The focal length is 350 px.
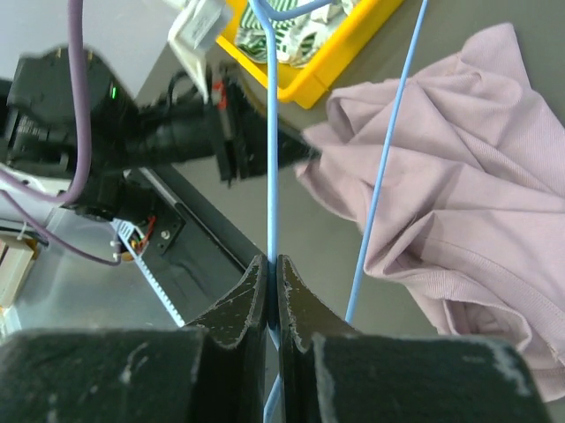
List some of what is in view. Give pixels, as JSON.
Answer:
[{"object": "hanger", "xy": [273, 132]}]

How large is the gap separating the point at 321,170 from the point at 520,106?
18.3cm

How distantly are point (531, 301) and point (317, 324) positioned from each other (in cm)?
28.2

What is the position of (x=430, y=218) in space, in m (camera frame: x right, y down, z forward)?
(0.132, 0.003, 0.307)

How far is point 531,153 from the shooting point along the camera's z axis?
30.2 centimetres

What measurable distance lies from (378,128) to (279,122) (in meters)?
0.098

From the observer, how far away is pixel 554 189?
0.970 ft

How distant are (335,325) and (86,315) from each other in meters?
0.696

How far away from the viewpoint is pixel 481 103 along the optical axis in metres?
0.307

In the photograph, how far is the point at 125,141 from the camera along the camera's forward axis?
0.922 ft

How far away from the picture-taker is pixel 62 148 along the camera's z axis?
0.281 meters

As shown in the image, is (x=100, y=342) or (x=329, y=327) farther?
(x=329, y=327)

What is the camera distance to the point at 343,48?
1.363ft

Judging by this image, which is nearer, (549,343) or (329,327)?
(329,327)

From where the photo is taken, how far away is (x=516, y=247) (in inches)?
11.09

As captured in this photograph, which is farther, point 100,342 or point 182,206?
point 182,206

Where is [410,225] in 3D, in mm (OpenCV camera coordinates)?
(116, 10, 312)

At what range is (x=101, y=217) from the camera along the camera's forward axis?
20.20 inches
